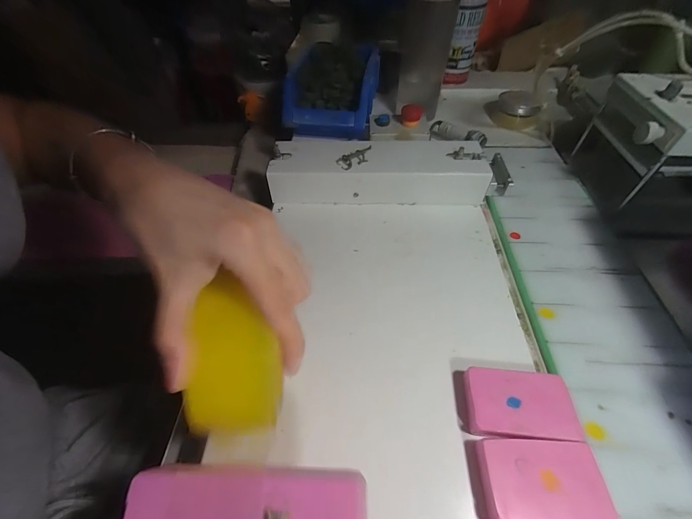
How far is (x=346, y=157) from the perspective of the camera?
37.6 centimetres

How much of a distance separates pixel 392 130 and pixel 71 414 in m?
0.479

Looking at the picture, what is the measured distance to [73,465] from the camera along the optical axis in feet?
0.911

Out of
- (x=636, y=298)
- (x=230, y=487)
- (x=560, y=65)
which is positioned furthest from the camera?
(x=560, y=65)

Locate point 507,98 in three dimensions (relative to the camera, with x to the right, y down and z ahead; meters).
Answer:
(0.251, -0.251, 0.517)

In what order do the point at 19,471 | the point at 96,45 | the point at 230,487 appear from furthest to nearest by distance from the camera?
the point at 96,45 > the point at 19,471 > the point at 230,487

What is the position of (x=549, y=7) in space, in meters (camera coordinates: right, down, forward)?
(0.388, -0.484, 0.637)

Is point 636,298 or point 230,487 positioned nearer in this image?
point 230,487

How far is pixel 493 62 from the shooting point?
0.659 m

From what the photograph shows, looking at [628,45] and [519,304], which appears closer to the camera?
[519,304]

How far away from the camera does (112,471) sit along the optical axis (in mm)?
297

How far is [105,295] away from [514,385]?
0.475 metres

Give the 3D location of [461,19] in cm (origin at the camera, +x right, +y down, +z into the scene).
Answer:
(18.0, -37.9, 51.8)

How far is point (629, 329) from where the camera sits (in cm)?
28.4

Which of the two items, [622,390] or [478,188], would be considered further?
[478,188]

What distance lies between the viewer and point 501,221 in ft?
1.216

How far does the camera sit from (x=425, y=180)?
0.374 meters

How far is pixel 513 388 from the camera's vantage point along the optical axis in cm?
24.3

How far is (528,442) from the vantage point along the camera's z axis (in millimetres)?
221

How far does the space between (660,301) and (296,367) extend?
0.339 m

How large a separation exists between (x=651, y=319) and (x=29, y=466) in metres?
0.472

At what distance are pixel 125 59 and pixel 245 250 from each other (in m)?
1.208

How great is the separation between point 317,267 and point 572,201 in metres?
0.316
